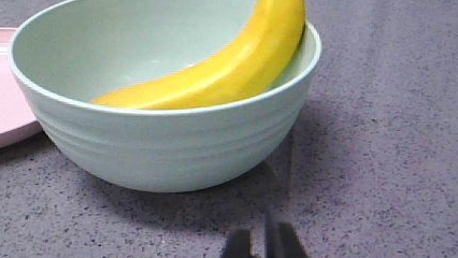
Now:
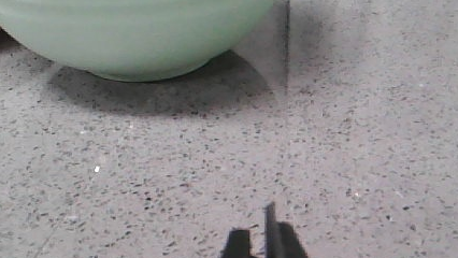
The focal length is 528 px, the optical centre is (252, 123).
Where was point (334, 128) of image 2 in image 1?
[331, 254]
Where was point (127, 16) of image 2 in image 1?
[168, 162]
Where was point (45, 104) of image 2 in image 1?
[91, 212]
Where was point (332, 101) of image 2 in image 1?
[331, 223]
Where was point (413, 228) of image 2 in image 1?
out of view
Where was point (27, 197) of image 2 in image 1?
out of view
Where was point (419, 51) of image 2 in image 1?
[409, 169]
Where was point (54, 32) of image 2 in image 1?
[107, 167]
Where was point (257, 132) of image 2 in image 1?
hidden
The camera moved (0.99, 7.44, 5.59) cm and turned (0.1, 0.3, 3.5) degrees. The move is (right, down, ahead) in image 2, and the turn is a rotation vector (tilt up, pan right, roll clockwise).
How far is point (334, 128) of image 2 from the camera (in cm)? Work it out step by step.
Match in image 1: (331, 254)
Lens distortion: small
Without the rotation = (331, 254) rotated by (-0.1, -0.3, -3.5) degrees = (336, 250)
Parallax in y = 250 - 128 = 122 px
Pixels from centre = 250 - 123 = 127 px
Depth = (focal length * move down - pixels from centre * move ahead) / parallax = (528 * 7.44 - 127 * 5.59) / 122 = (3928.32 - 709.93) / 122 = 3218.39 / 122 = 26.4 cm
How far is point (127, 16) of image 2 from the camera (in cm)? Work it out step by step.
Match in image 1: (168, 162)
Lens distortion: small
Without the rotation = (168, 162) rotated by (-0.1, -0.3, -3.5) degrees = (168, 168)
Parallax in y = 168 - 16 = 152 px
Pixels from centre = 168 - 123 = 45 px
Depth = (focal length * move down - pixels from centre * move ahead) / parallax = (528 * 7.44 - 45 * 5.59) / 152 = (3928.32 - 251.55) / 152 = 3676.77 / 152 = 24.2 cm
